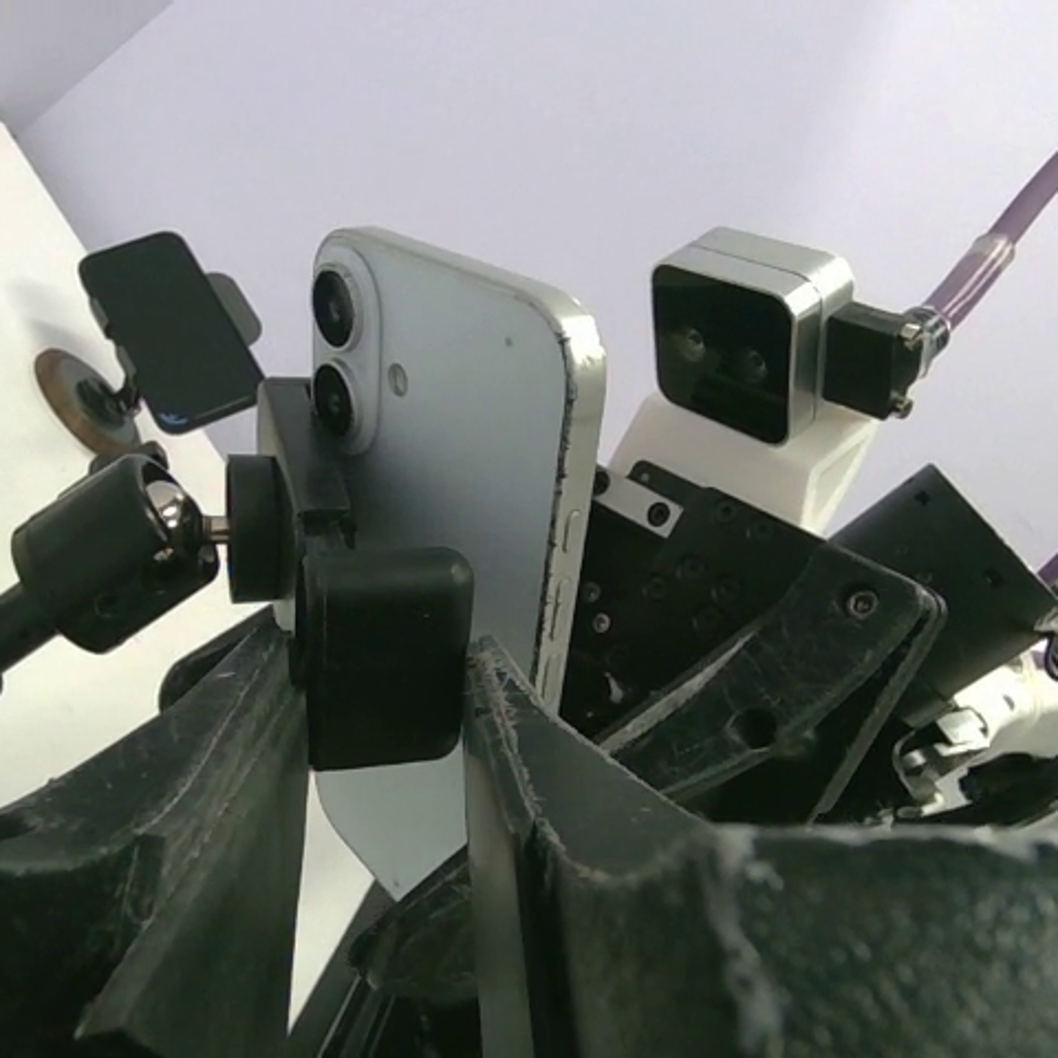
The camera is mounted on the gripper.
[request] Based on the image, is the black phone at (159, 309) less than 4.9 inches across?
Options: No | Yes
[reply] Yes
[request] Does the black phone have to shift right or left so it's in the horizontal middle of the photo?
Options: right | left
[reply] right
